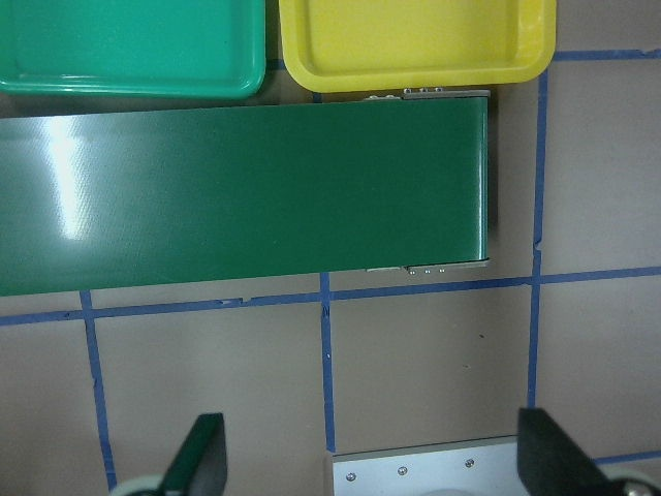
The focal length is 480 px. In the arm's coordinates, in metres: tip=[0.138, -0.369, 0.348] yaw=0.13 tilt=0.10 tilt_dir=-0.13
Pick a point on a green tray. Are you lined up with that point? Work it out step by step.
Green tray: at (198, 49)
Where the gripper would land: (316, 276)
Offset right in the picture ≈ -0.105 m
Offset up in the picture ≈ 0.213 m
Picture right, in the arm's axes = (cos(yaw), sin(yaw)) = (cos(0.13), sin(0.13)) = (0.992, 0.130)
Picture up, in the arm's axes = (-sin(yaw), cos(yaw)) = (-0.130, 0.992)
Move = offset right × picture right + offset up × picture up = -0.105 × (0.992, 0.130) + 0.213 × (-0.130, 0.992) = (-0.132, 0.198) m
Target = tip + move = (0.138, -0.369) + (-0.132, 0.198) = (0.006, -0.171) m
Length of the move = √((-0.132)² + 0.198²) = 0.238 m
Lined up (within 0.02 m)? 0.238 ≥ 0.02, so no
